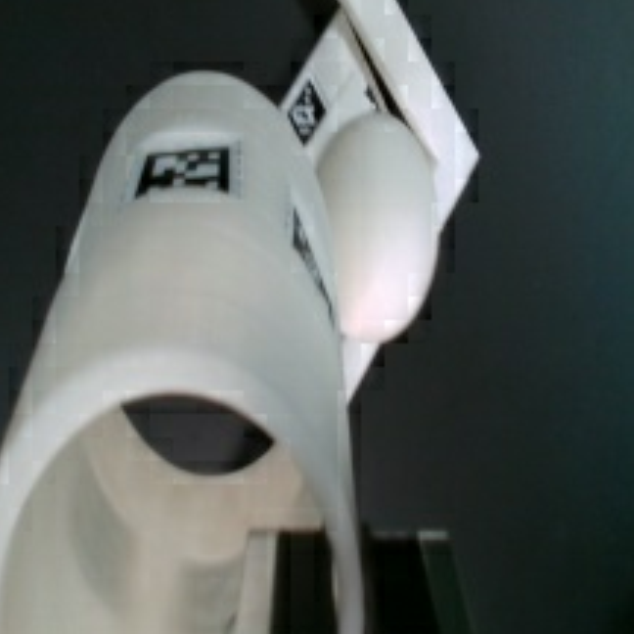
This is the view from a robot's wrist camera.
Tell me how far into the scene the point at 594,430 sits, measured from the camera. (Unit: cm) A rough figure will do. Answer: 39 centimetres
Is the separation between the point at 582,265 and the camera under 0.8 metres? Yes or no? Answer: yes
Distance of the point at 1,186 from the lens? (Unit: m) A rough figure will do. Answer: 0.31 metres
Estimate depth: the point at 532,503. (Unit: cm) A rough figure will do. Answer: 40 centimetres
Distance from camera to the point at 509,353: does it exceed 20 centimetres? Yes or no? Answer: yes
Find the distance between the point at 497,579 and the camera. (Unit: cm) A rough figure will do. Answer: 41 centimetres
